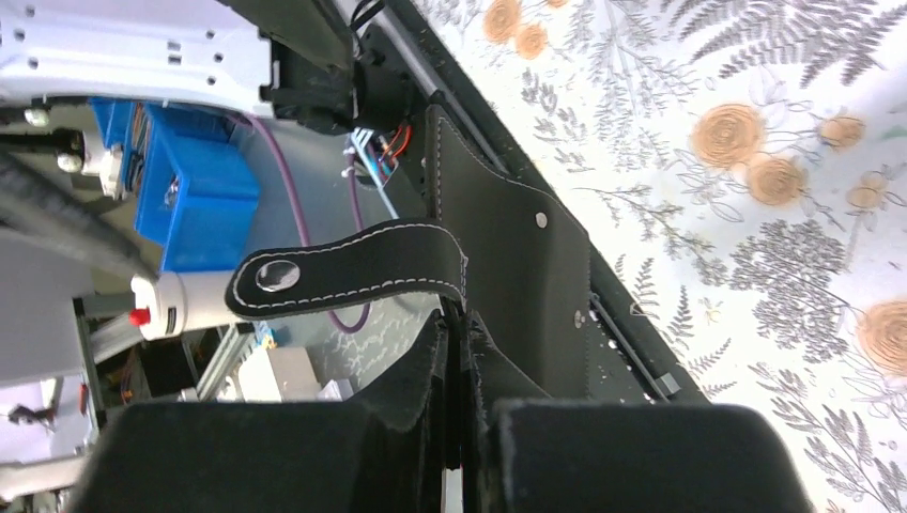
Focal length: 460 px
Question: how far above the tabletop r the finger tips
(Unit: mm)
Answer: 226 mm

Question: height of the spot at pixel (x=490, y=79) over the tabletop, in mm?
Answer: 0 mm

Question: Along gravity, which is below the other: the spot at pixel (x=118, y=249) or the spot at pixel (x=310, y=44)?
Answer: The spot at pixel (x=310, y=44)

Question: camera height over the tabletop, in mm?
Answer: 336 mm

